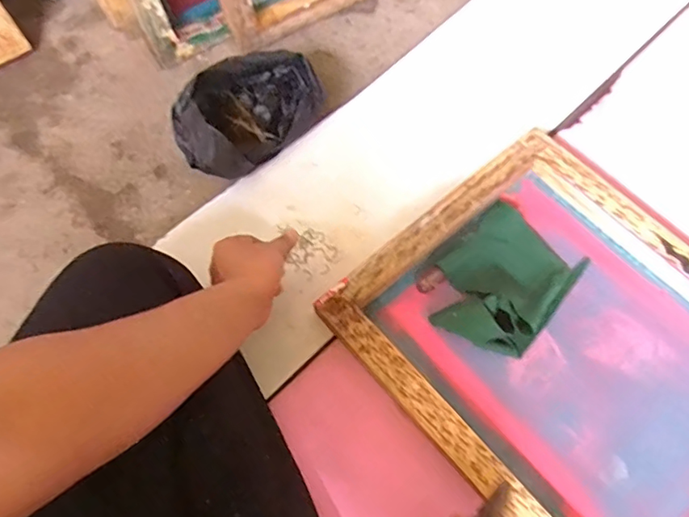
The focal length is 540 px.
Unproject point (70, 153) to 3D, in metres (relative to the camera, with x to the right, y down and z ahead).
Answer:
(-0.380, -0.145, 0.754)

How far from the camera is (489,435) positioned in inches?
22.90

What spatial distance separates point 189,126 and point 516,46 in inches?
18.73

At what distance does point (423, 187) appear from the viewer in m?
0.71

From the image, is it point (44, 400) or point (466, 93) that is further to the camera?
point (466, 93)

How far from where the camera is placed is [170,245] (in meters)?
0.68

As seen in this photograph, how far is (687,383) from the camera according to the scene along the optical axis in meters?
0.59

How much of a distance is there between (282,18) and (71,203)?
394 mm

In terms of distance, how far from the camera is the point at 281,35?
802 millimetres

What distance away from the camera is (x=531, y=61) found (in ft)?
2.54

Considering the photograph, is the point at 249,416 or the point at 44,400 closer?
the point at 44,400

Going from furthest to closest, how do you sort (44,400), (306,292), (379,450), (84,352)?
(306,292) > (379,450) > (84,352) > (44,400)

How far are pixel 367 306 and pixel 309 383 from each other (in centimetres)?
11.2

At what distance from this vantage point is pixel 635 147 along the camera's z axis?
723 mm

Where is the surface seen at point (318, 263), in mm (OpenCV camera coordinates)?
(-32, 7, 672)

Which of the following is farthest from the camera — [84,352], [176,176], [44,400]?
[176,176]

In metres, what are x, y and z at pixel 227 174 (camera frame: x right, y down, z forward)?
(-0.146, -0.105, 0.678)

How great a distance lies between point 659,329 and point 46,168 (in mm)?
800

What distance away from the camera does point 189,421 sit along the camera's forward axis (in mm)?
572

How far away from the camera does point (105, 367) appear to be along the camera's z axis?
1.273 ft

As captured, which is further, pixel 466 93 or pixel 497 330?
pixel 466 93

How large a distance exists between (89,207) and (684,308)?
0.75 metres

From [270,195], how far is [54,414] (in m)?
0.41
